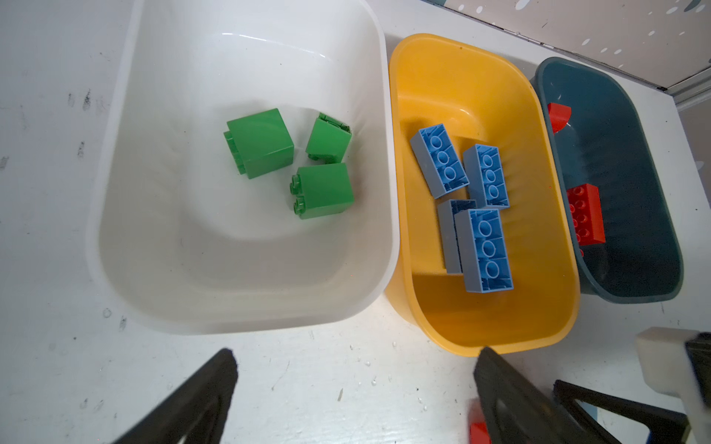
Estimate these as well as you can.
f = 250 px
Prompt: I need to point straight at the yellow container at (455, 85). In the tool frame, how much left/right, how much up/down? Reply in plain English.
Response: Aligning the claw with the yellow container at (455, 85) in the tool frame takes 11 centimetres to the right and 9 centimetres up.

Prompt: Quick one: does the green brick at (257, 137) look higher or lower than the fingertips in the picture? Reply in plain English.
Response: In the picture, the green brick at (257, 137) appears higher than the fingertips.

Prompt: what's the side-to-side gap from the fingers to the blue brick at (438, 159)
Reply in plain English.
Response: Just about 8 centimetres to the right.

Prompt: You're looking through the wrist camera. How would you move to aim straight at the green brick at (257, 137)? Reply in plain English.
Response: Jog 7 centimetres to the left and 5 centimetres up.

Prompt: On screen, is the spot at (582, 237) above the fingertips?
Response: Yes.

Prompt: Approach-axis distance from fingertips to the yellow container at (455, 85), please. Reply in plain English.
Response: It's 23 centimetres.

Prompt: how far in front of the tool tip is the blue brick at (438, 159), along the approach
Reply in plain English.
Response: Approximately 18 centimetres.

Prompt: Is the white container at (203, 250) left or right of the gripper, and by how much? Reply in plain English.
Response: Best guess: 11 centimetres to the left.

